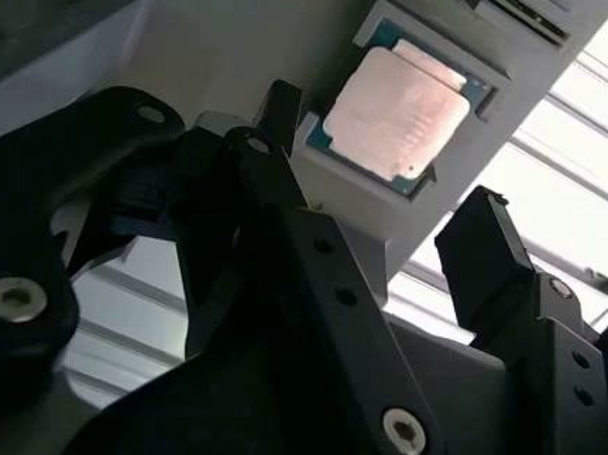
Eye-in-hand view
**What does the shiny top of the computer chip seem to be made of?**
Metal

**What's the range from the camera to point (439, 176) in mm? Leave out the unit.**
224

**Of the two, point (212, 304) and point (21, 110), which is closest to the camera?**
point (212, 304)

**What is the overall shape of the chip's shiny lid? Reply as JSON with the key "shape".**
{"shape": "roughly square"}

**Does the gap between the lens and the cpu at (395, 113) exceed 79 mm? Yes or no?**
Yes

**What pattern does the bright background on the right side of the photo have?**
It has straight, parallel stripes running diagonally.

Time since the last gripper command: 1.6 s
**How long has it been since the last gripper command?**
1.6 s

